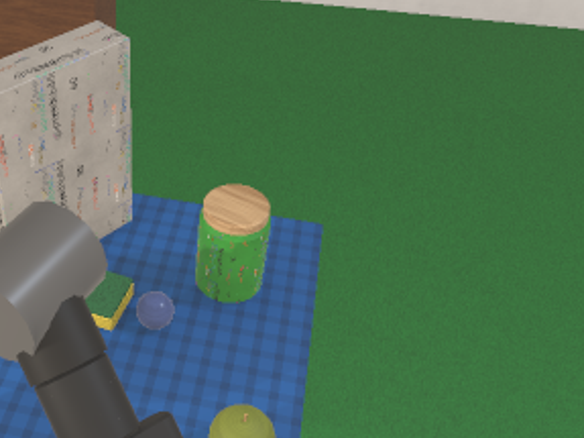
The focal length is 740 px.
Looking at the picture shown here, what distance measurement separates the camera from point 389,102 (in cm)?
286.0

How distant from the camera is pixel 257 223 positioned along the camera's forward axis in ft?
2.622

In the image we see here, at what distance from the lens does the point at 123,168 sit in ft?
2.905

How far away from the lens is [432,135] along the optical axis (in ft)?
8.955

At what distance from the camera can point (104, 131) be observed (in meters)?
0.825
